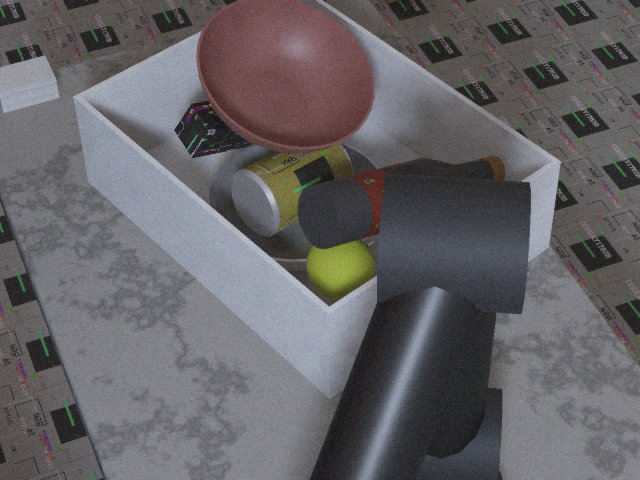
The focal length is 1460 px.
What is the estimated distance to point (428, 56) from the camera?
2986mm

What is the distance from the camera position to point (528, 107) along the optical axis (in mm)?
2868

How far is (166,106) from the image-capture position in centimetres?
159.5

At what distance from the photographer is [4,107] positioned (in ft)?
5.46

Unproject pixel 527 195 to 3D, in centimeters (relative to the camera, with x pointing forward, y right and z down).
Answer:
(97.0, 13.8, -3.0)

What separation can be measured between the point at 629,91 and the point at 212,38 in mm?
1588

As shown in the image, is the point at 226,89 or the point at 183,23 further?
the point at 183,23

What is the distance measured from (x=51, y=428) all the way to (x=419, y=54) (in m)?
1.14

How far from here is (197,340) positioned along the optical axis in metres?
1.42

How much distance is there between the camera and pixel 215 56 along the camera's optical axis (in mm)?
1497

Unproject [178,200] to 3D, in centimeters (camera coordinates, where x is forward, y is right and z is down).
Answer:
(142.0, -13.8, -3.8)

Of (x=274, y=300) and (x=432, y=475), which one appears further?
(x=274, y=300)

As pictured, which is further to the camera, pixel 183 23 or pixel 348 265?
pixel 183 23

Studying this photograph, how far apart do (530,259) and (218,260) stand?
1.061ft

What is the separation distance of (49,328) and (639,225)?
1.46 m

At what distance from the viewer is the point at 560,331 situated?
1424mm

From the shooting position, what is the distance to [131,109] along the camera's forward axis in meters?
1.56
